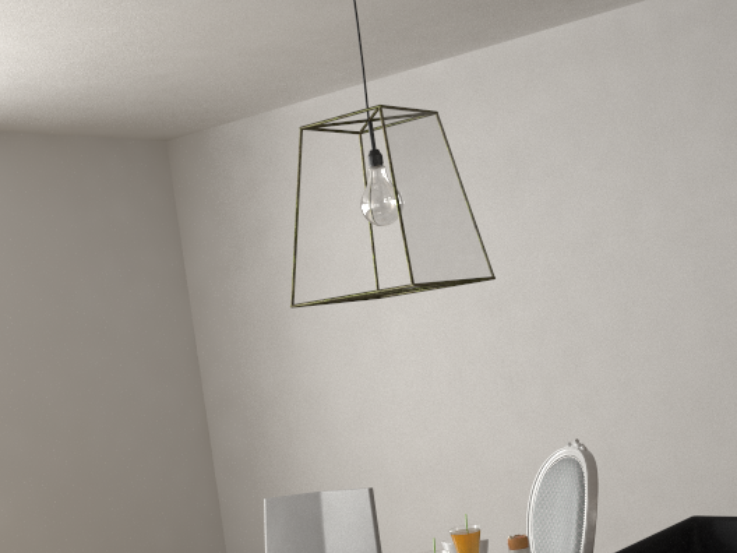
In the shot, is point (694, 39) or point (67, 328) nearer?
point (694, 39)

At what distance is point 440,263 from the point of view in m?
2.43

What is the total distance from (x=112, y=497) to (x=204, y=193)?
5.37 ft

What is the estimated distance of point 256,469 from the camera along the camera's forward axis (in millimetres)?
6404

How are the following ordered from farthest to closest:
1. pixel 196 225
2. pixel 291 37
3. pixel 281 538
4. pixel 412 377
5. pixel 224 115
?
1. pixel 196 225
2. pixel 224 115
3. pixel 412 377
4. pixel 291 37
5. pixel 281 538

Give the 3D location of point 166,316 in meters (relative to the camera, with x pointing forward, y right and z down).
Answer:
(6.47, -1.05, 0.21)

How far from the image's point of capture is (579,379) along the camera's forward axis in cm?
528

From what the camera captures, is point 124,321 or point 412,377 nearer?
point 412,377

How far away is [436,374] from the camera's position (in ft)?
18.8

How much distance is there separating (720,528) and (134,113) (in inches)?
143

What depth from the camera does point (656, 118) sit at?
5.02m

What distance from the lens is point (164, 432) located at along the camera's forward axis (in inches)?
249

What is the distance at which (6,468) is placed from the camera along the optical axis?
5.55 m

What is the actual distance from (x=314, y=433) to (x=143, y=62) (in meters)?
2.14

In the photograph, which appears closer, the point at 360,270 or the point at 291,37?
the point at 291,37

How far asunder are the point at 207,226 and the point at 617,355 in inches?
94.4

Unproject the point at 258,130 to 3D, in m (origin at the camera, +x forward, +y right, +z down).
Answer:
(6.28, -0.55, -0.73)

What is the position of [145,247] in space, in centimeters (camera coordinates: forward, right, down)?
(643, -114, -15)

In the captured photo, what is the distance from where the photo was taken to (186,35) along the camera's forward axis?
4.60m

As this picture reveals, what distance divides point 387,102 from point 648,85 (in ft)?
4.27

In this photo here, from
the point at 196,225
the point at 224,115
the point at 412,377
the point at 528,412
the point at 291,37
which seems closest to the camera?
the point at 291,37

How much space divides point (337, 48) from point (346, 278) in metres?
1.29

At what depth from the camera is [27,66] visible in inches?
186
